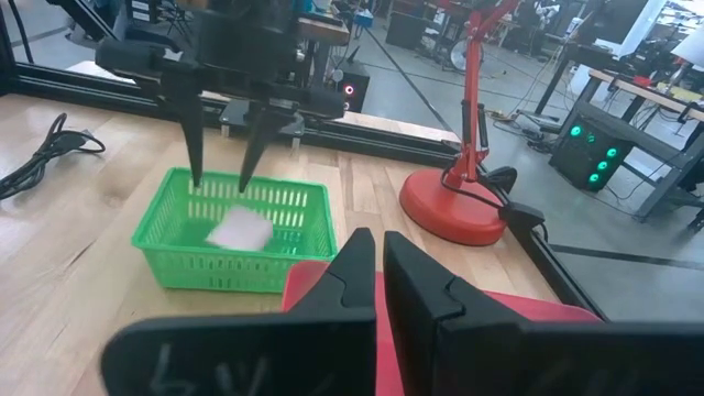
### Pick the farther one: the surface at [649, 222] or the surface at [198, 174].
The surface at [649, 222]

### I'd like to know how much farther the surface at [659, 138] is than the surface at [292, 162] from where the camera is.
2.48 metres

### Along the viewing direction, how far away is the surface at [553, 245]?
2.27 metres

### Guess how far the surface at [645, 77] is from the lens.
3.12 metres

